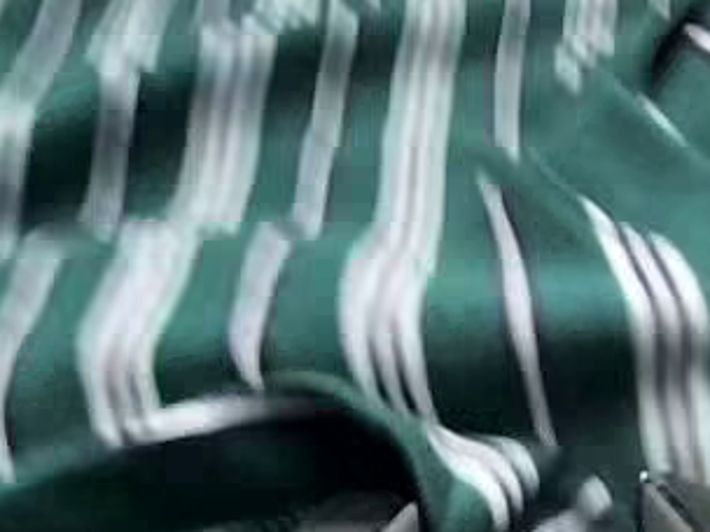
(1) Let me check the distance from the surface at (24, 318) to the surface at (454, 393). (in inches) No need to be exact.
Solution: About 3 inches, straight-line.
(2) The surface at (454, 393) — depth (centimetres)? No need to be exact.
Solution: Depth: 10 centimetres.
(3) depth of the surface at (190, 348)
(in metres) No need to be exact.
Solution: 0.11 metres, roughly.
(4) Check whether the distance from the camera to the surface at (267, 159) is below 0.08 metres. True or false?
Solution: False.
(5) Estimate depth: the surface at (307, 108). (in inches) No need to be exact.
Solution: 6 inches, roughly.
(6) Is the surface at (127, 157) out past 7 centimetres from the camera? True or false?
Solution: True.
